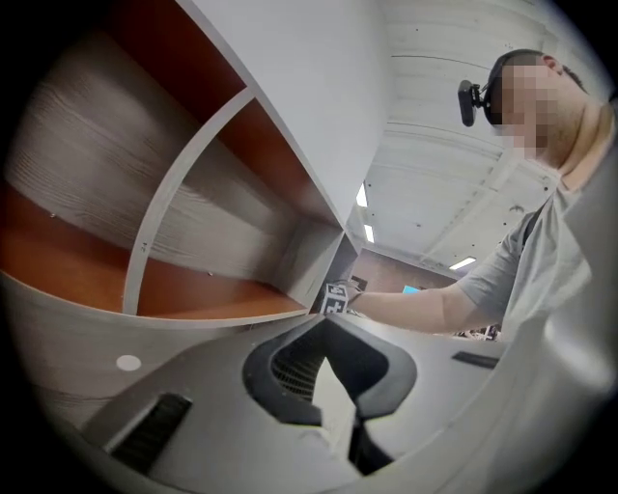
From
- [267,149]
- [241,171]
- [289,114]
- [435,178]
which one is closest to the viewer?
[267,149]

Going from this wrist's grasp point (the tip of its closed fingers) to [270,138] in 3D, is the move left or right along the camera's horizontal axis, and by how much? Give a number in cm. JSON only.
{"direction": "left", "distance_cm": 5.8}

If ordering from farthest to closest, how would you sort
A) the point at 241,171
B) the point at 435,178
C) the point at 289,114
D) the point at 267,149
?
the point at 435,178 → the point at 289,114 → the point at 241,171 → the point at 267,149

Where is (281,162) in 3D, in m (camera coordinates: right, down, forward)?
(-0.046, -0.114, 0.183)

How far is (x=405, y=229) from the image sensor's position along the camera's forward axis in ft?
11.368

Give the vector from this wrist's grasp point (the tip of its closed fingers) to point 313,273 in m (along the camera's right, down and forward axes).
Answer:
(-0.011, 0.015, 0.229)

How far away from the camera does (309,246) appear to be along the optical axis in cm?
37.0

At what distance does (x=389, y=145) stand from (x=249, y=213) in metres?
2.109

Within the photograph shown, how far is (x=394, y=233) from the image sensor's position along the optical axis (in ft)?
13.241

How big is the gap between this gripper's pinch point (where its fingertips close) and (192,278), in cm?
20.1

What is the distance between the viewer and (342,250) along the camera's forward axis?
0.598 m

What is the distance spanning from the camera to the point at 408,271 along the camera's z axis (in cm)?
500.7

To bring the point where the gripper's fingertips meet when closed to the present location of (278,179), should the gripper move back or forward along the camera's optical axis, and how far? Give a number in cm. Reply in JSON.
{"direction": "forward", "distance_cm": 12.8}

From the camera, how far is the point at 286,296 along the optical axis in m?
0.334

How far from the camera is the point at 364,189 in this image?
82.56 inches

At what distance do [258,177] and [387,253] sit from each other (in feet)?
19.715

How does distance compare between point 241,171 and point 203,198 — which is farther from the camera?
point 241,171

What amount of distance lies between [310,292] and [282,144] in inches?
11.47

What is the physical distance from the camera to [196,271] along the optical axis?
0.674 ft

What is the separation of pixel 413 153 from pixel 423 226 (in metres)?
2.018

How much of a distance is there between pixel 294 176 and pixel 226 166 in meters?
0.122

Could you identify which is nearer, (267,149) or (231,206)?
(267,149)

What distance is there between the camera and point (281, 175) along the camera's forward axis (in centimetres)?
21.8

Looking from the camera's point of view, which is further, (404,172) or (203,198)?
(404,172)

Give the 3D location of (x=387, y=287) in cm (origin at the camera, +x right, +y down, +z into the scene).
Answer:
(282.3, 165.0, 516.4)

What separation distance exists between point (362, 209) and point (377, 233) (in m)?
1.515

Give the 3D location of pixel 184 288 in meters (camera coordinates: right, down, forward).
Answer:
(-0.163, 0.055, 0.143)
